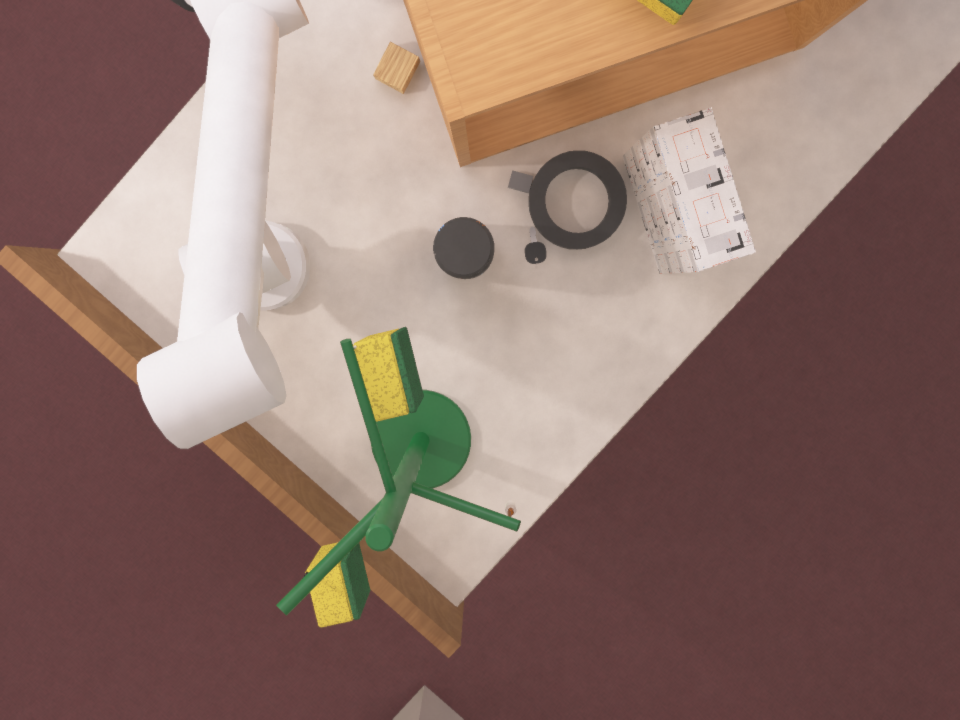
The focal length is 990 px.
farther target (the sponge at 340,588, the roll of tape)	the roll of tape
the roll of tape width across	4.4 inches
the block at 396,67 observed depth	44.7 inches
